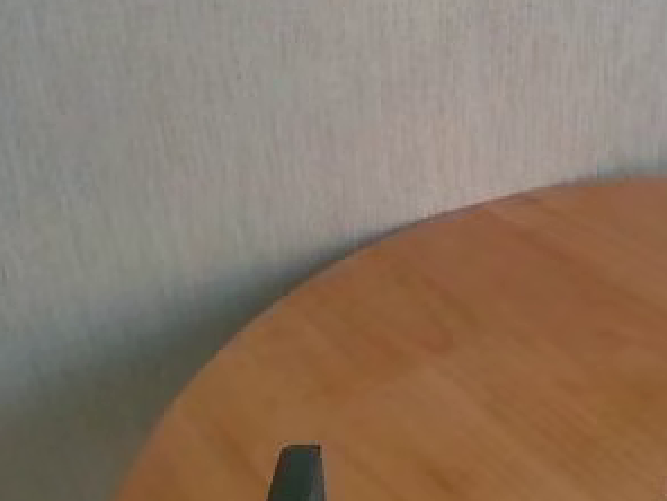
**Question:** the depth at the spot at pixel column 287, row 317 (cm)?
**Answer:** 50.7 cm.

**Question:** the depth at the spot at pixel column 596, row 159 (cm)?
**Answer:** 60.2 cm.

**Question:** the depth at the spot at pixel column 100, row 396 (cm)?
**Answer:** 57.3 cm.

